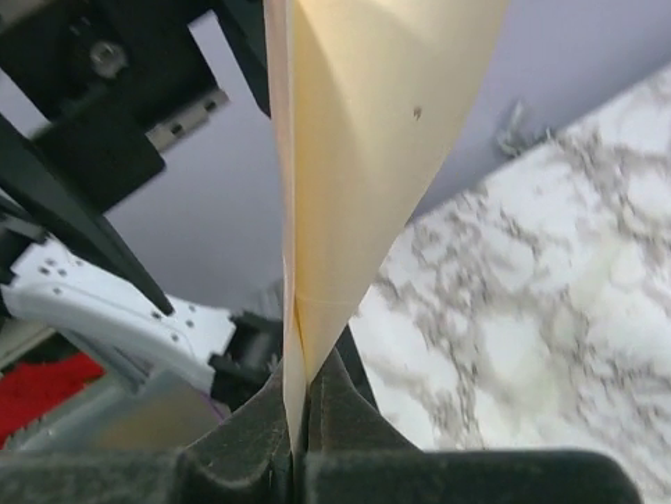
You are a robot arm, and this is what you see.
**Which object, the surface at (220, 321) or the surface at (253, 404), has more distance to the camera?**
The surface at (220, 321) is the more distant one.

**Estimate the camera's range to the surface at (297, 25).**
Estimated at 91 mm.

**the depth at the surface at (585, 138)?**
That's 684 mm.

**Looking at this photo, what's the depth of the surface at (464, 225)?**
I'd say 679 mm.

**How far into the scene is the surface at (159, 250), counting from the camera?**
The camera is 741 mm from the surface at (159, 250).

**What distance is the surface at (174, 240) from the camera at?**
The camera is 738 mm from the surface at (174, 240).

